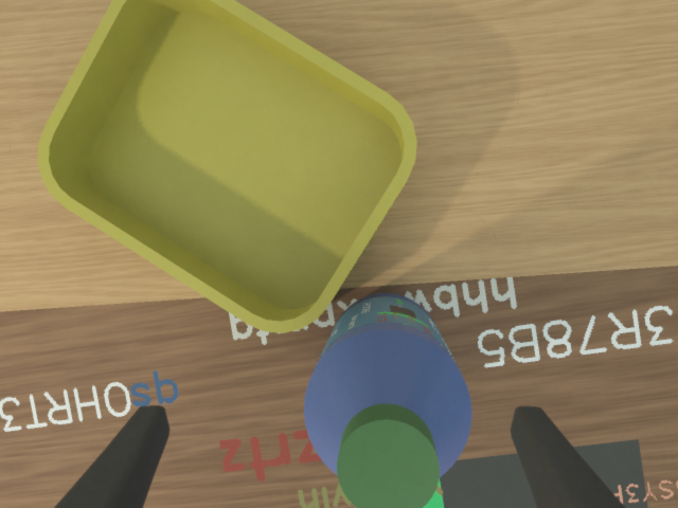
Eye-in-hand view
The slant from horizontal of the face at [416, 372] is 57°.
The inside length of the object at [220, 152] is 161 millimeters.
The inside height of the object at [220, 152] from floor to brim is 35 millimeters.
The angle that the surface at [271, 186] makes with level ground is 0°.
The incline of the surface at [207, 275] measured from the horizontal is 90°.
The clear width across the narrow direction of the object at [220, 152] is 122 millimeters.
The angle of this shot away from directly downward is 6°.
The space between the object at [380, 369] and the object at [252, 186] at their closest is 10 millimeters.
